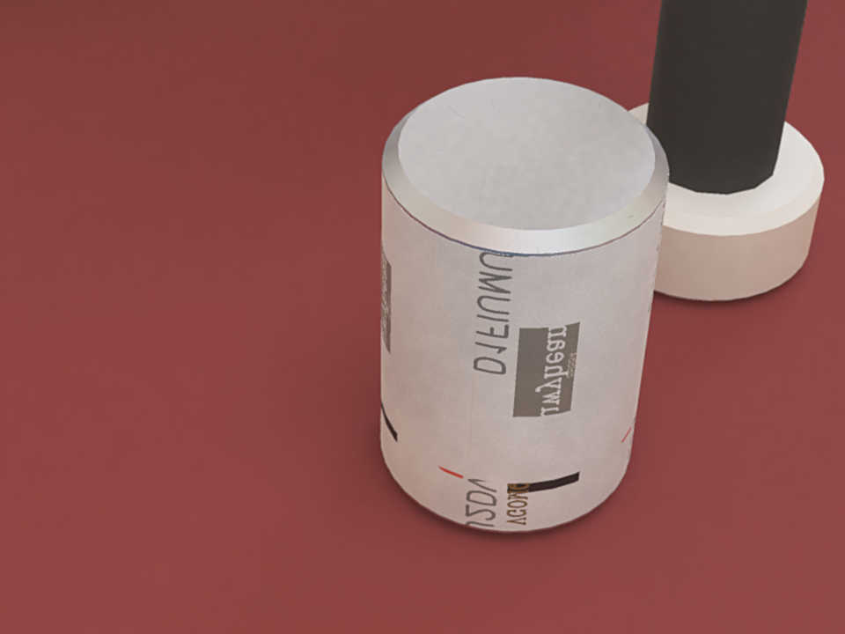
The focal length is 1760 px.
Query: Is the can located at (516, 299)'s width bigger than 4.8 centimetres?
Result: yes
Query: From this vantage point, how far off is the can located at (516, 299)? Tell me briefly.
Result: Estimated at 43.7 centimetres.
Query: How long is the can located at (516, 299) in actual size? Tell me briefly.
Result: 12.6 centimetres.
